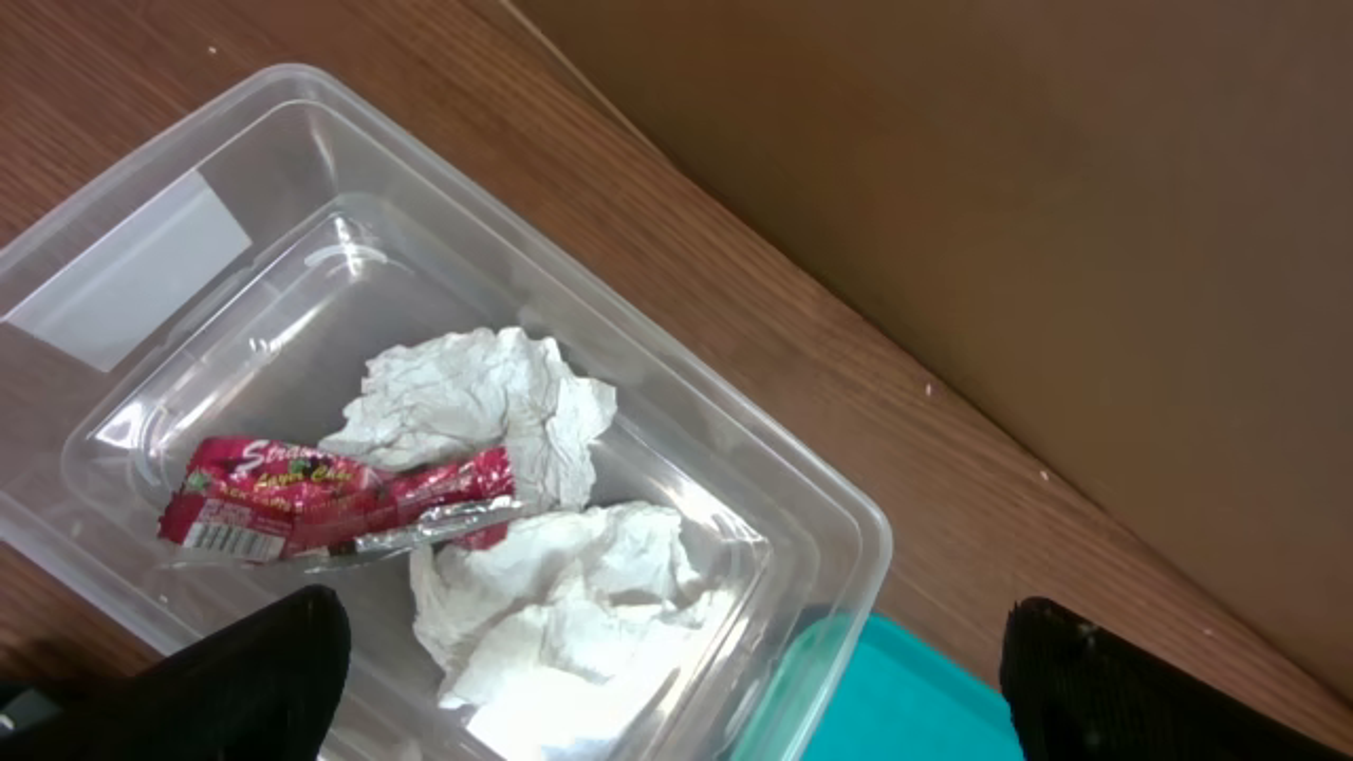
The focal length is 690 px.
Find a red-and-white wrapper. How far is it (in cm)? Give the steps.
Pixel: (280, 499)
Opposite edges: (173, 496), (518, 511)
Apparent size = √((518 - 173)² + (511 - 496)²) = 345 px
True size ≈ 13.4 cm
Depth = focal length · true size / apparent size = 690 · 13.4 / 345 = 26.8 cm
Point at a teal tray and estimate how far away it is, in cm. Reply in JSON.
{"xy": [914, 711], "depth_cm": 37.2}
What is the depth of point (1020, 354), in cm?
38.1
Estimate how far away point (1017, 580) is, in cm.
41.7
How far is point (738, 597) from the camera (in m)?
0.36
